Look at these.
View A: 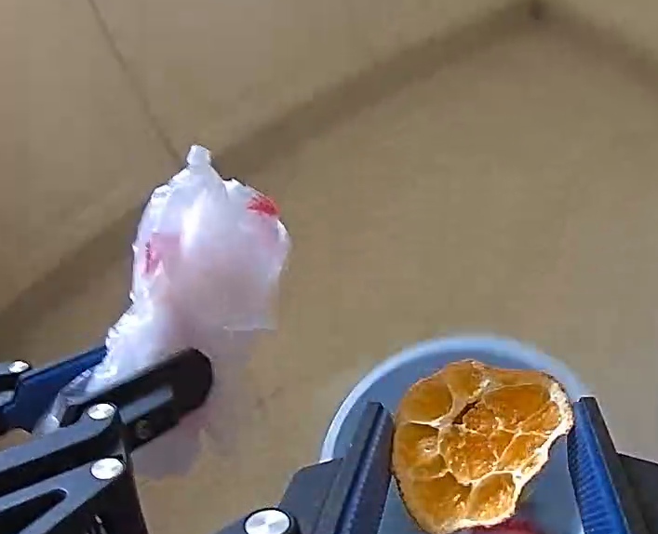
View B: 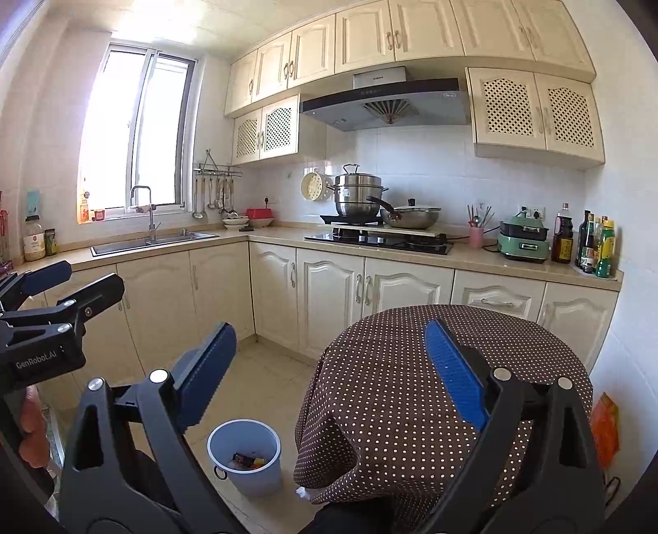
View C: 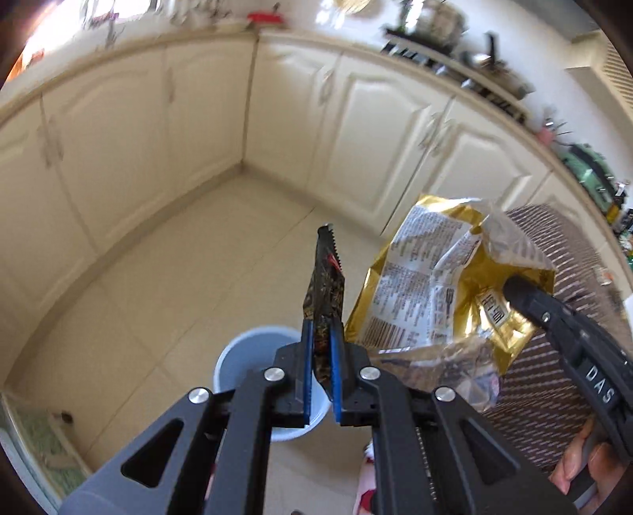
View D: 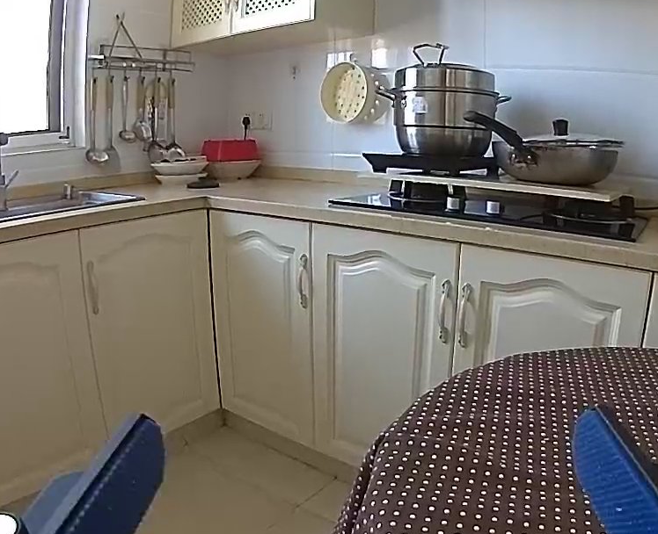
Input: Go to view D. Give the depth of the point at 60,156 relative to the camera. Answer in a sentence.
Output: The distance from the camera to the point at 60,156 is 169.4 cm.
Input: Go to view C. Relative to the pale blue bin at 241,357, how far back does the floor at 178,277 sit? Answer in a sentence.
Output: Measured from the camera, the floor at 178,277 sits behind the pale blue bin at 241,357 by 26.0 cm.
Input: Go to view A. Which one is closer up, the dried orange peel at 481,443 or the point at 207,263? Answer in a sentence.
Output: Of the dried orange peel at 481,443 and the point at 207,263, the lower depth value goes to the dried orange peel at 481,443.
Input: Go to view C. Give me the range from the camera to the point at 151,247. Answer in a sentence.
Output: The distance from the camera to the point at 151,247 comes out to 82.4 cm.
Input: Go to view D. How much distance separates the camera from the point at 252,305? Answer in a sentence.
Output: The point at 252,305 appears at a camera distance of 153.7 cm.
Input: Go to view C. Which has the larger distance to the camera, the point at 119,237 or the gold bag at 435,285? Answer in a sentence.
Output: Given the point at 119,237 and the gold bag at 435,285, the farther one from the lens is the point at 119,237.
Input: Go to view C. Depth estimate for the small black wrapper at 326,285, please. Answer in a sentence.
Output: Along the camera's viewing axis, the small black wrapper at 326,285 is 12.8 cm out.
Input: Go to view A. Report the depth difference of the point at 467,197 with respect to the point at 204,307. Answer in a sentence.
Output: The depth of the point at 467,197 exceeds that of the point at 204,307 by 76.7 cm.
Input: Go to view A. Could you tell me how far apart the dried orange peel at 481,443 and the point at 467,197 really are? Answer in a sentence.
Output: The direct distance between the dried orange peel at 481,443 and the point at 467,197 works out to 86.6 cm.
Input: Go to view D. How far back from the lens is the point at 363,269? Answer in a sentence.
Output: The point at 363,269 has a depth from the camera of 126.1 cm.
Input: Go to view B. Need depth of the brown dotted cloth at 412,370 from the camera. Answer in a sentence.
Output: Measured from the camera, the brown dotted cloth at 412,370 is 39.1 cm away.
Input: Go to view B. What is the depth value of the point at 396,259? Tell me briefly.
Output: The camera depth at the point at 396,259 is 103.9 cm.
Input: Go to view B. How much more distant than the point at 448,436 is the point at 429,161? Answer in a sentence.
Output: From the camera, the point at 429,161 is more distant than the point at 448,436 by 116.4 cm.
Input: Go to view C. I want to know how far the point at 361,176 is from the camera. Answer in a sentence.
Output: Looking through the camera, the point at 361,176 is about 89.3 cm away.
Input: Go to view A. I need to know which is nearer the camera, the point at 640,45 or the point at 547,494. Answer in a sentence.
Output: Out of the point at 640,45 and the point at 547,494, closest to the camera is the point at 547,494.
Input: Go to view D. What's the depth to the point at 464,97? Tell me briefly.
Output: The depth of the point at 464,97 is 129.8 cm.
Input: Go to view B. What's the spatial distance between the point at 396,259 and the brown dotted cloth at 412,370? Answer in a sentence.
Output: In the real scene, the point at 396,259 and the brown dotted cloth at 412,370 are separated by 68.4 cm, point to point.
